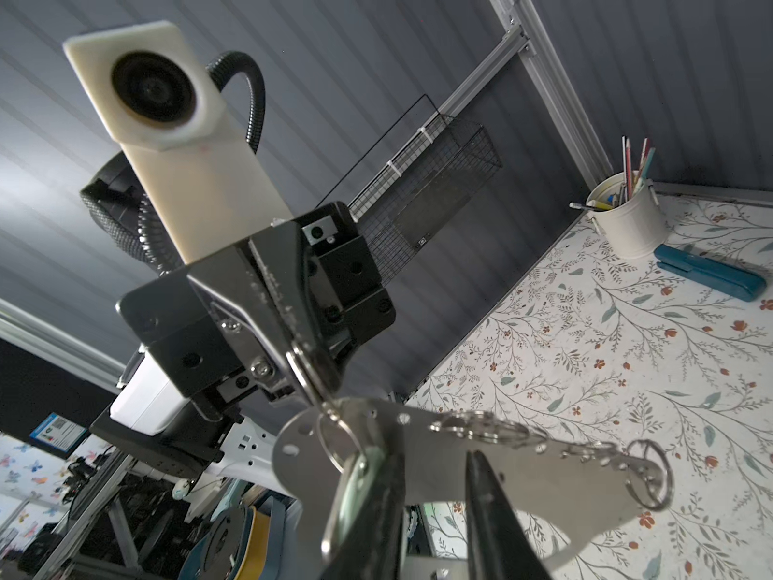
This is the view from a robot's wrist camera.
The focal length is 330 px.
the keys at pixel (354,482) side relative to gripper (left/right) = left
